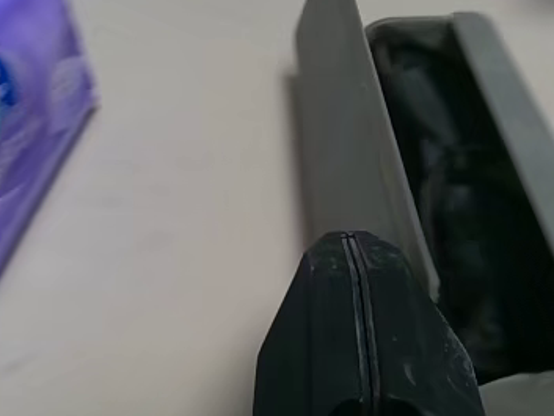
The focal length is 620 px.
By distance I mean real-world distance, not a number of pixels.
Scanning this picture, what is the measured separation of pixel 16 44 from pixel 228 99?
83 mm

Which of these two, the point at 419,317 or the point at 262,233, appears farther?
the point at 262,233

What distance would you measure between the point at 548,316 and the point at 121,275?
11.8 centimetres

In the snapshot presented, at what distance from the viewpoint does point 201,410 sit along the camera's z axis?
0.154 metres

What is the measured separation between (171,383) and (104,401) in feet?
0.056

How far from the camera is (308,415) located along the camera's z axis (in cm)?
7.4

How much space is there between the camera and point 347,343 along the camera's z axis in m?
0.084

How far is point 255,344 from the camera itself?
167 mm

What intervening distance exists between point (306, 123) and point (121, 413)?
105mm

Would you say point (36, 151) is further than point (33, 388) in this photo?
Yes

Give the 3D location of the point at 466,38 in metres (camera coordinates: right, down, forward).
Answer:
(0.066, -0.060, 0.214)

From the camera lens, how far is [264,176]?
0.694ft

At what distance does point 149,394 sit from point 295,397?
0.091 m

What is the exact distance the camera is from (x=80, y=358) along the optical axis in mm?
166

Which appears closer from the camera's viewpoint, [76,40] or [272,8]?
[76,40]

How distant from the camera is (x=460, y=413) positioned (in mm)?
74

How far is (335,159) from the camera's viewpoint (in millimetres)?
170

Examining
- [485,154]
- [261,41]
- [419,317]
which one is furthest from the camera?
[261,41]

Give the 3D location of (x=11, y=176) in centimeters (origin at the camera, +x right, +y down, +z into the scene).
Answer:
(-7.7, -0.9, 18.3)

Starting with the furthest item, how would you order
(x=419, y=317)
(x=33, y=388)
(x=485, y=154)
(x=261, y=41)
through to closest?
(x=261, y=41) → (x=485, y=154) → (x=33, y=388) → (x=419, y=317)

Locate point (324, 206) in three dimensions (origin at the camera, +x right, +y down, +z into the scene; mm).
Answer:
(13, -1, 174)

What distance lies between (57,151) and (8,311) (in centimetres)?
5.7

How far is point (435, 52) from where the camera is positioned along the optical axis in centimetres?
22.3
